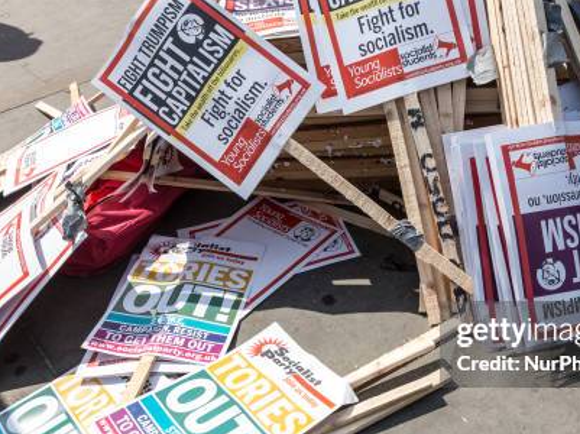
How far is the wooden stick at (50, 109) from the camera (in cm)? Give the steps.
Opposite edges: (34, 103), (60, 116)
Real span ≈ 20.1 cm
Span in pixels = sqrt((60 - 34)^2 + (116 - 103)^2) = 29 px
Focal length ≈ 740 px
Distance = focal length * real span / span in pixels = 740 * 20.1 / 29 = 512.9 cm
